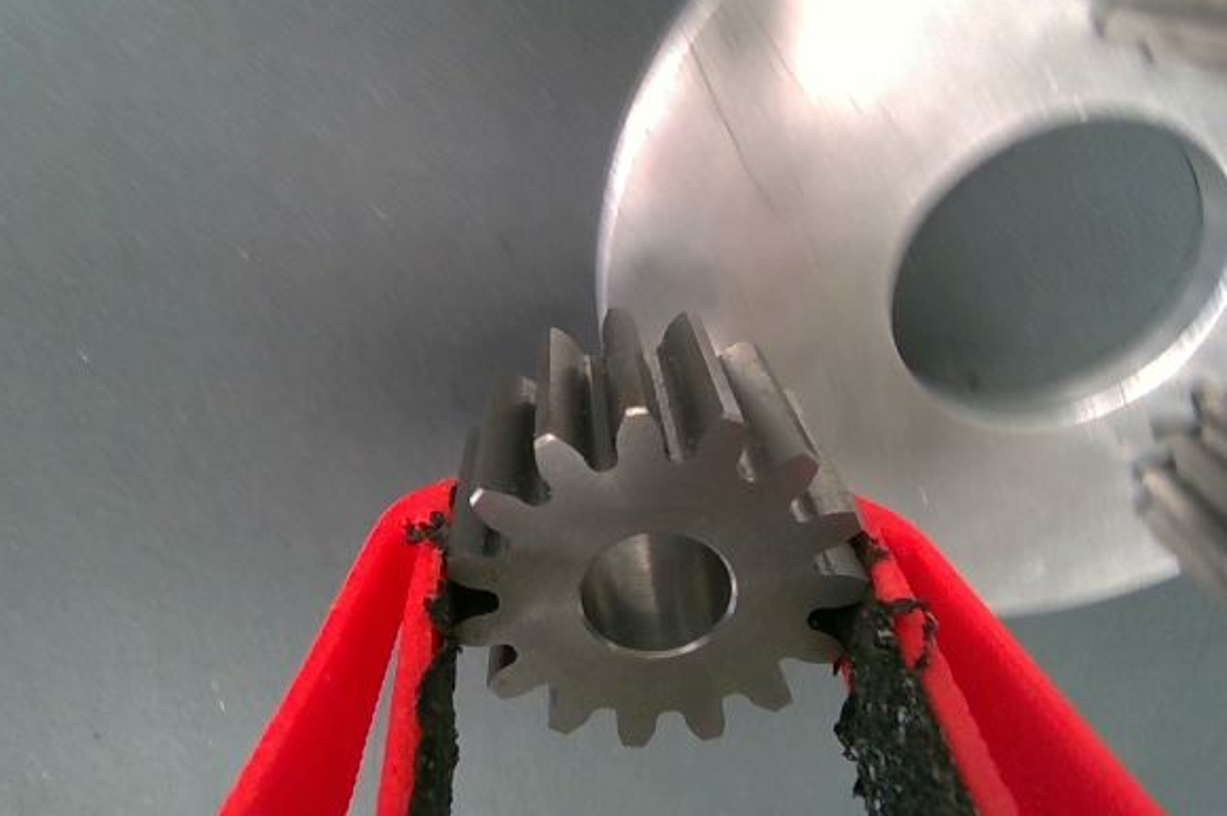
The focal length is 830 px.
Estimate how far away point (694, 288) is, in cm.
12.5
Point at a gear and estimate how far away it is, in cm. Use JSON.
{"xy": [656, 529], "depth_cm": 7.7}
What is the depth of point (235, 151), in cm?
12.2
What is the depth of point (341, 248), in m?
0.129
